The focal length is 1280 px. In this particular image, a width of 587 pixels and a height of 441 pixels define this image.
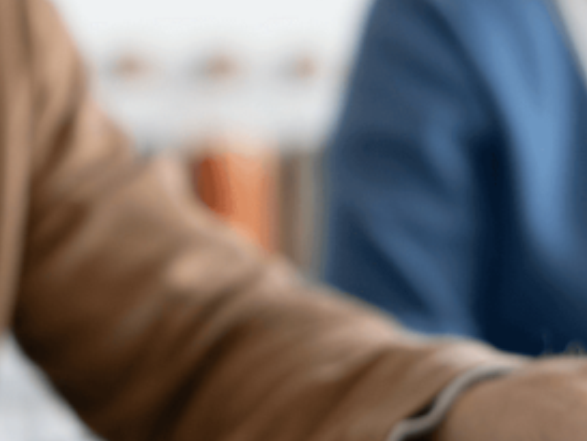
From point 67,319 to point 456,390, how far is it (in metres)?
0.40

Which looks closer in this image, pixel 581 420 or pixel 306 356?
pixel 581 420

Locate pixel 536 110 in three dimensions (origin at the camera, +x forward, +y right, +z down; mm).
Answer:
(1307, 235, -107)

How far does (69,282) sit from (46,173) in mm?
94

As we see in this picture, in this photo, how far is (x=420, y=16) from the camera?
4.38ft

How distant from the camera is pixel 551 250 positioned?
1.29 metres

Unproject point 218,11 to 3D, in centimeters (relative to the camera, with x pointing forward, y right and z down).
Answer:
(301, -18, -49)

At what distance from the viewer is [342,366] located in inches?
30.7

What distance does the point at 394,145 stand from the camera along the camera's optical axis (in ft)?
4.27

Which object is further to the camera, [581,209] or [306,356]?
[581,209]

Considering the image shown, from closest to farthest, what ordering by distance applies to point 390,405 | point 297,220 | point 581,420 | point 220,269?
1. point 581,420
2. point 390,405
3. point 220,269
4. point 297,220

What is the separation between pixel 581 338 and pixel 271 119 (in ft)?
5.91

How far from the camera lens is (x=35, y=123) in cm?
101

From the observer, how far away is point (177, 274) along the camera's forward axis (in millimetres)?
946

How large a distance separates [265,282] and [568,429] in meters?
0.37

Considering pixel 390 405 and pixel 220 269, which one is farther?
pixel 220 269

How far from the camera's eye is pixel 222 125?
116 inches

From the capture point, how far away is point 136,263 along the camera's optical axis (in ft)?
3.17

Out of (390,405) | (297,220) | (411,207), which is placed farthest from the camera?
(297,220)

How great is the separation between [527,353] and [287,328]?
1.79 feet

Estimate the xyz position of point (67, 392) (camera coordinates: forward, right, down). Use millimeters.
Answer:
(1005, -180, 138)

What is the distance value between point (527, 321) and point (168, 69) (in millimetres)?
1756

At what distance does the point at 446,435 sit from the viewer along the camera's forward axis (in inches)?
26.7
